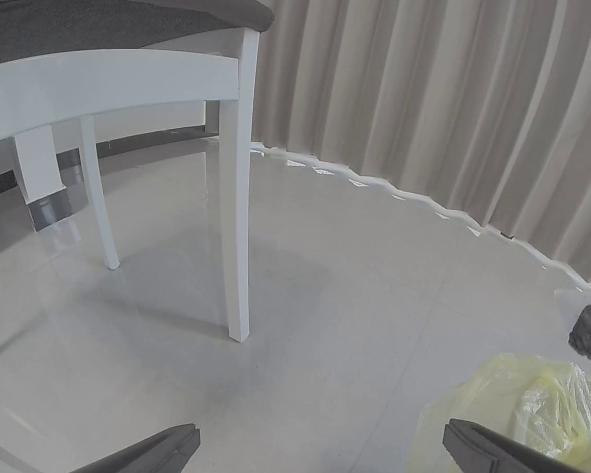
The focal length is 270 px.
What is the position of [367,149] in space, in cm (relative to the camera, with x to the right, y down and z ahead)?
(34.2, -43.2, 128.1)

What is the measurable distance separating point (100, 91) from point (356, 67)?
1398mm

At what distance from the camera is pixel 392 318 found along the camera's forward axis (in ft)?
1.688

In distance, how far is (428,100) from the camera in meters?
1.049

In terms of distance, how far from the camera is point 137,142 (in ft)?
5.089

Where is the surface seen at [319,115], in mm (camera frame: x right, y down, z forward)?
(125, -663, 1437)

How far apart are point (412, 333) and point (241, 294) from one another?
0.349 meters

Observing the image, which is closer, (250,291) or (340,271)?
(250,291)

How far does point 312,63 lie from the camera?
1.339m

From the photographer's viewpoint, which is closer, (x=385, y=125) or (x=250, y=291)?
(x=250, y=291)

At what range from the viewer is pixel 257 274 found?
1.951 ft

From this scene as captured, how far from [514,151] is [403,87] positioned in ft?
1.841

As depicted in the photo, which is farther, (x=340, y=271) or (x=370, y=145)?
(x=370, y=145)

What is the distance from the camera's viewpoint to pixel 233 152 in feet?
0.952

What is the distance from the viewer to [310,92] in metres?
1.410

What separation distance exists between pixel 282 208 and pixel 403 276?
468mm

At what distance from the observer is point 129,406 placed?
0.297m

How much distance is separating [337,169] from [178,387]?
1317 millimetres

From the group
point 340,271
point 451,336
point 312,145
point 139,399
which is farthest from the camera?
point 312,145

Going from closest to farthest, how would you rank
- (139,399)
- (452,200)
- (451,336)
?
(139,399) → (451,336) → (452,200)

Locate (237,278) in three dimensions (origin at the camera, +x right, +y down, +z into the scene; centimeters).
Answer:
(-8.0, 5.6, 36.3)

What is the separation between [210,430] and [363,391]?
237mm

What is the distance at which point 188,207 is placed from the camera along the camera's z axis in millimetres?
865
